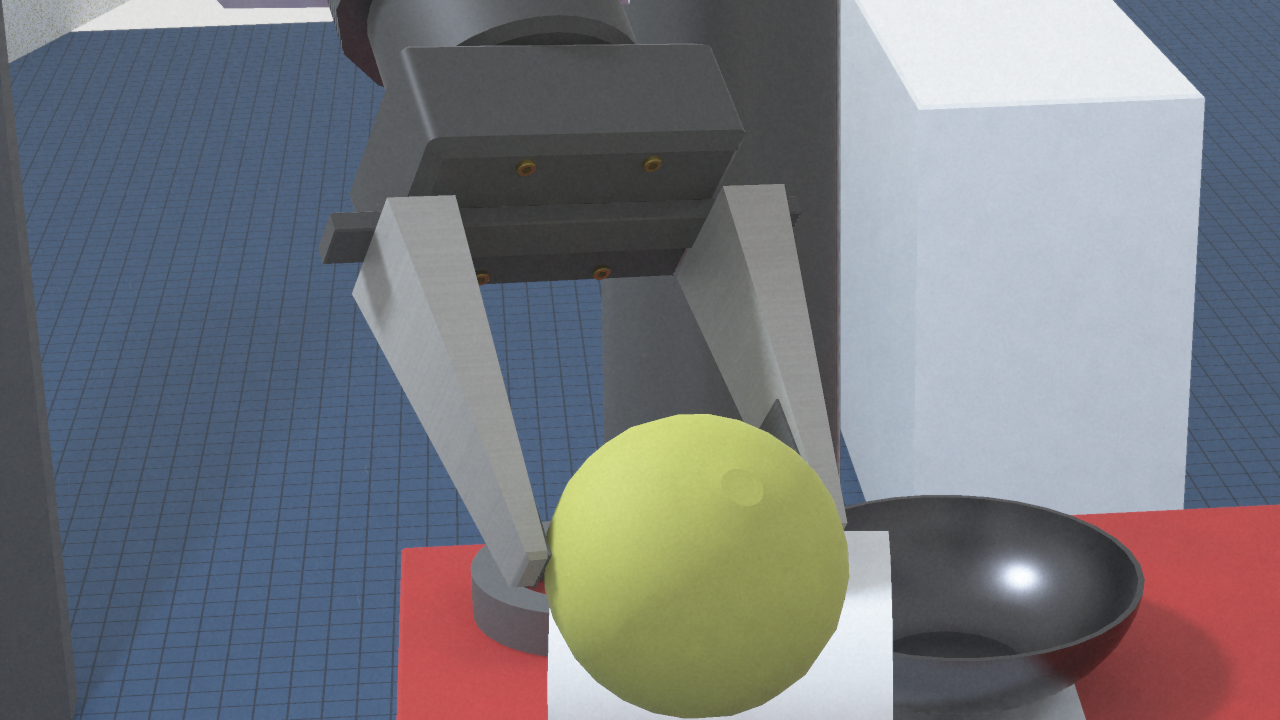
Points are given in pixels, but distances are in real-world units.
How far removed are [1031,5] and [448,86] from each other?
105.43 inches

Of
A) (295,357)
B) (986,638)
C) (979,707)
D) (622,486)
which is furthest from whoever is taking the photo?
(295,357)

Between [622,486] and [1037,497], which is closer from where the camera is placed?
[622,486]

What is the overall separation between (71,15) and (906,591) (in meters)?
4.649

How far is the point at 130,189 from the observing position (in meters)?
4.738

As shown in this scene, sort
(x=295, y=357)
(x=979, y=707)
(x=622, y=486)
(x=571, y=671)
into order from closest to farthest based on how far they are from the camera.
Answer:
(x=622, y=486) < (x=571, y=671) < (x=979, y=707) < (x=295, y=357)

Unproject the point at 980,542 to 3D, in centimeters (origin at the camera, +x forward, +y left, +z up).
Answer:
(139.2, -17.1, -9.2)

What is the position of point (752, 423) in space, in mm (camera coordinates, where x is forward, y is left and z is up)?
(692, -28, -16)

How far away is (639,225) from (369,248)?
71 mm

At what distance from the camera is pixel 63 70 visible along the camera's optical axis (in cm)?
547.7

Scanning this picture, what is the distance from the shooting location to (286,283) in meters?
4.270

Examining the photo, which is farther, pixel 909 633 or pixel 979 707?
pixel 909 633

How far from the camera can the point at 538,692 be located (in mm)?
1327

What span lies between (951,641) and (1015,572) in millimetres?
54

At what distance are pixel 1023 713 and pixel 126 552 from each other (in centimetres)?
222.7

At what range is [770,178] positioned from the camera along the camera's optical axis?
90.9cm

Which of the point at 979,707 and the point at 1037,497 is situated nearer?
the point at 979,707

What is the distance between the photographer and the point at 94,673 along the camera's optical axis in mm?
3075

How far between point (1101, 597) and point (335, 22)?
700 mm

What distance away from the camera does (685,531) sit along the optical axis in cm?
61.0

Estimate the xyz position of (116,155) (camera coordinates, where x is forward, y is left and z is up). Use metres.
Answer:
(4.927, 0.931, 0.364)

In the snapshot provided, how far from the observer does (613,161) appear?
68.8 cm

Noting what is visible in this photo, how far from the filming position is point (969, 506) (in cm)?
139.3
